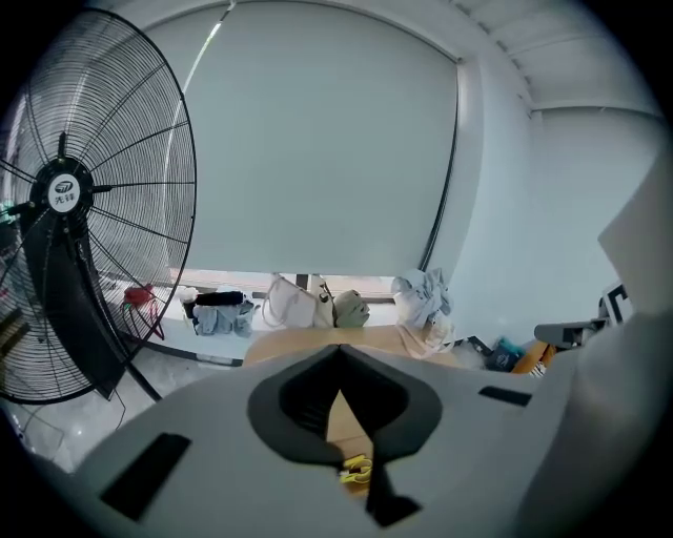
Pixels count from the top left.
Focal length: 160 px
Input: How far from the camera would you say pixel x=381, y=151 is?
Output: Pixel x=381, y=151 sits about 76 cm away.
Input: How far from the camera would you say pixel x=441, y=390 is?
Output: Pixel x=441, y=390 sits about 5 cm away.
Input: How far from the camera would you say pixel x=242, y=228 is?
Output: Pixel x=242, y=228 sits about 74 cm away.
Input: How far from the camera would you say pixel x=434, y=216 is?
Output: Pixel x=434, y=216 sits about 102 cm away.
Input: How far from the camera would you say pixel x=454, y=201 is?
Output: Pixel x=454, y=201 sits about 90 cm away.
Input: How far from the camera would you say pixel x=297, y=233 is?
Output: Pixel x=297, y=233 sits about 83 cm away.
Input: Pixel x=373, y=308: more than 270 cm from the lens or not? Answer yes or no.
Output: no
Input: Tell me how far it is between pixel x=434, y=216 and pixel x=242, y=228.
Output: Around 124 cm.
